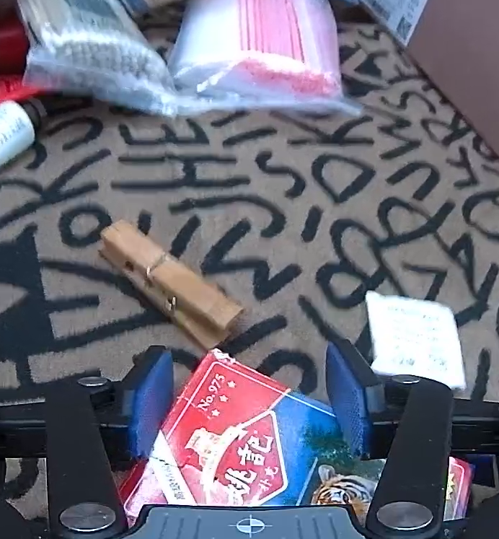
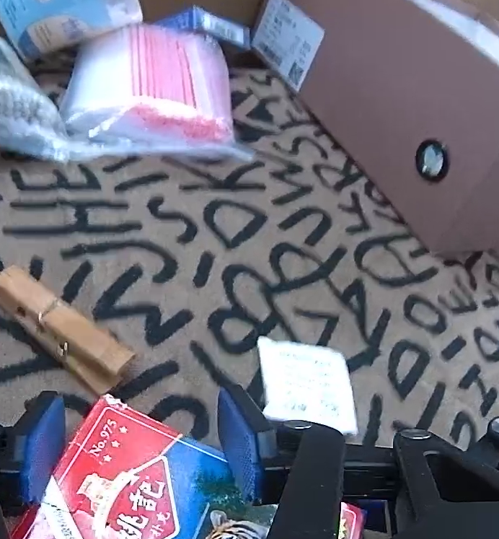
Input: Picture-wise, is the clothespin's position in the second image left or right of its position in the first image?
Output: left
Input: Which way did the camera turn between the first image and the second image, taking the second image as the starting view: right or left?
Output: left
